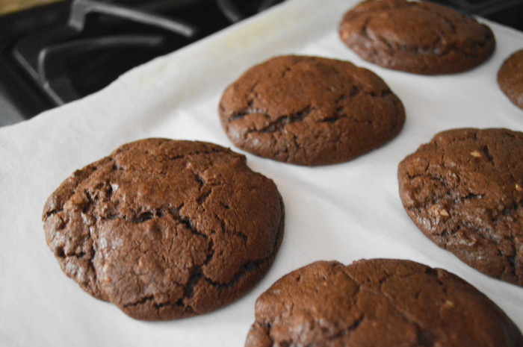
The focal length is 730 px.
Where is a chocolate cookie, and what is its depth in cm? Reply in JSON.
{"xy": [166, 228], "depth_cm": 26.8}
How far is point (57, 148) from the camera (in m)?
0.310
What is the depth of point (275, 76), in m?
0.341
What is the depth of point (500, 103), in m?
0.347
